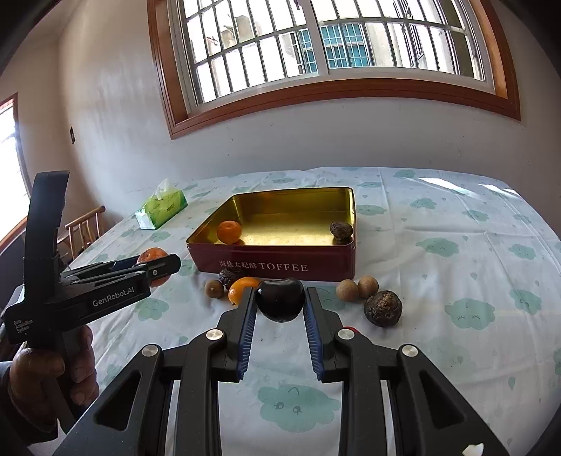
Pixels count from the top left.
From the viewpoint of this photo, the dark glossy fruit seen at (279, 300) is 109mm away.
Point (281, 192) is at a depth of 396mm.
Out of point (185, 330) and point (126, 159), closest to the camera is point (185, 330).
